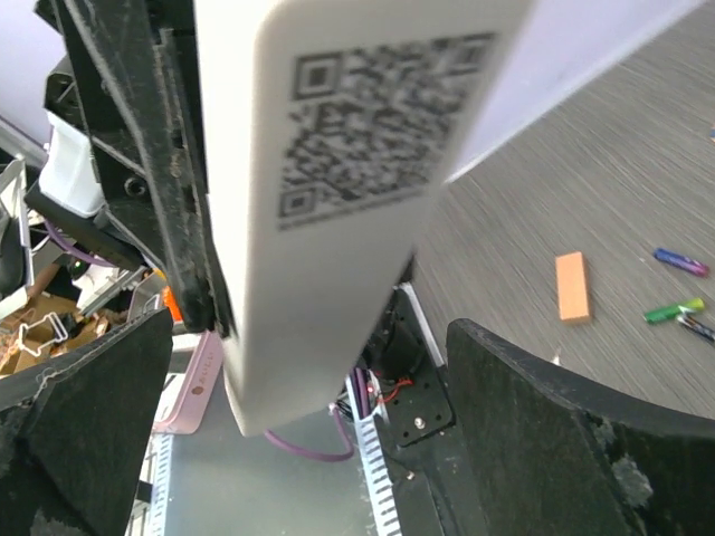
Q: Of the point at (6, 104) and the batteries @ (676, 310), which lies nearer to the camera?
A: It looks like the batteries @ (676, 310) is nearer.
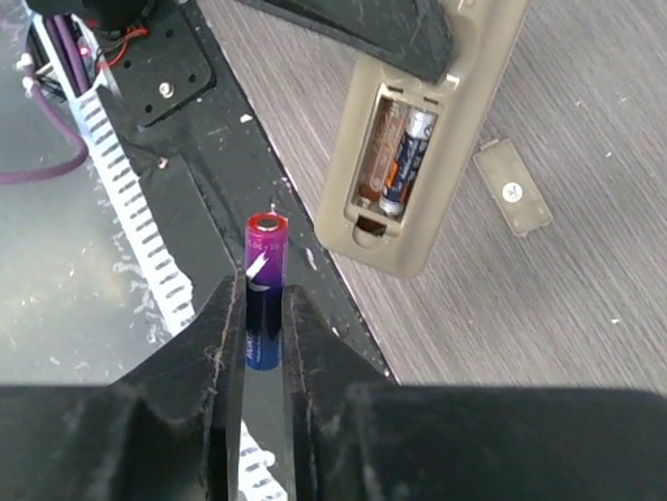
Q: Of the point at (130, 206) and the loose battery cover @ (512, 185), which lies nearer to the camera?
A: It looks like the loose battery cover @ (512, 185) is nearer.
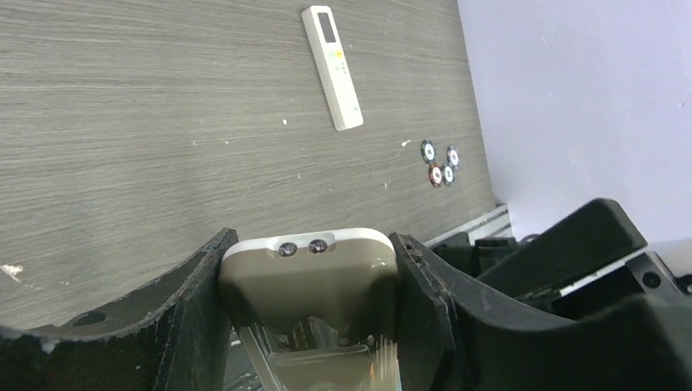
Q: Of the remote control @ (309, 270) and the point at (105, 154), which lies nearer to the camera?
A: It looks like the remote control @ (309, 270) is nearer.
